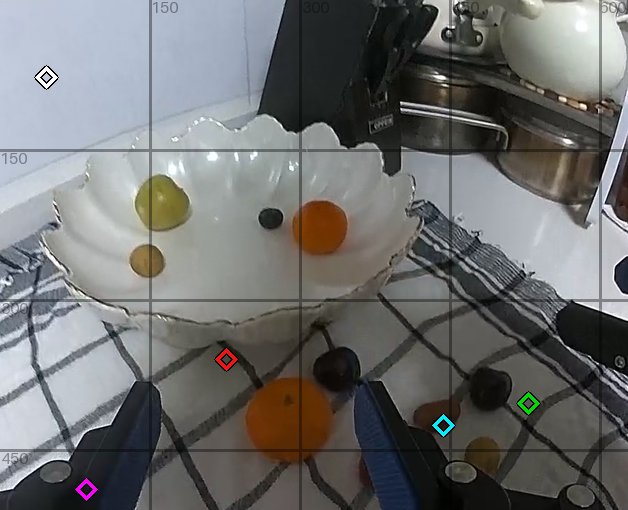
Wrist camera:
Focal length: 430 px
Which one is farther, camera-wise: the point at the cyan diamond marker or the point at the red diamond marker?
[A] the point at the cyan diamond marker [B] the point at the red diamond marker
B
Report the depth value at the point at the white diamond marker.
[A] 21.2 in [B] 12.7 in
B
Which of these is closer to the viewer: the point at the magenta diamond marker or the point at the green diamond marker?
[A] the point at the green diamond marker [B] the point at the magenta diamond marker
B
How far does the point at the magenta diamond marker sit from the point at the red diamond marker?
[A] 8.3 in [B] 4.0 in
A
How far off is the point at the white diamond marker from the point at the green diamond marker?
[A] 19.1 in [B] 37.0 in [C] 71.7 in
A
